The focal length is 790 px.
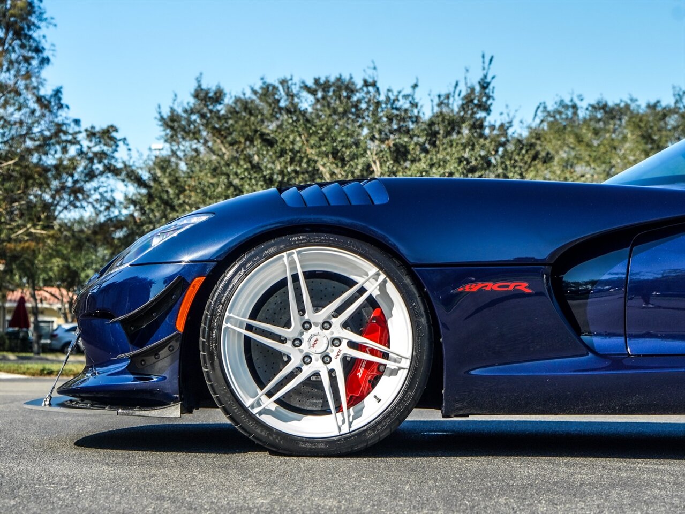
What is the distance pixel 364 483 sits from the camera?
239 cm

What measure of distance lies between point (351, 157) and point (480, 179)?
62.4 ft

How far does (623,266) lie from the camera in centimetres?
291

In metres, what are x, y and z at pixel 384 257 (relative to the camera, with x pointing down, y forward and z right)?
(0.00, 2.92, 0.16)

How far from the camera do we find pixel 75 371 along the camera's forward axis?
11.8 metres

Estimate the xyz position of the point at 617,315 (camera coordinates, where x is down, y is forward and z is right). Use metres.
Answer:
(0.21, 2.89, 1.00)

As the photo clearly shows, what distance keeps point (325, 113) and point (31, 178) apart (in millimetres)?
9788

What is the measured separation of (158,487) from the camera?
2.34m

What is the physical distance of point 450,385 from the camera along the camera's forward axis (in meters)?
2.85

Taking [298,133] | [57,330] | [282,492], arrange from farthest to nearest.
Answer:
[57,330] > [298,133] > [282,492]

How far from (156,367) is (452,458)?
114 centimetres

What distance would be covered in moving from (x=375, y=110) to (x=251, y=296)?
20930mm

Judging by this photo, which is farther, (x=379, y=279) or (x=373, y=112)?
(x=373, y=112)

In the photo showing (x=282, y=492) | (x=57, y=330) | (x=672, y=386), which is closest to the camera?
(x=282, y=492)

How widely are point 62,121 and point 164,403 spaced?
76.4ft

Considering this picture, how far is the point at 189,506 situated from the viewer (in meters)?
2.09

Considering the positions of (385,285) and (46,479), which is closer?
(46,479)

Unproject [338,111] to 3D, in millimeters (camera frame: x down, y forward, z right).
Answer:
(-5092, 27719, -150)

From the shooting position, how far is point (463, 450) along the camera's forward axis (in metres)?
3.17

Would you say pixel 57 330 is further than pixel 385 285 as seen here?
Yes

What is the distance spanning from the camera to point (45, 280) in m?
52.0

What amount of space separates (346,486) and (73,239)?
83.1ft

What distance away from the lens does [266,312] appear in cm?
297
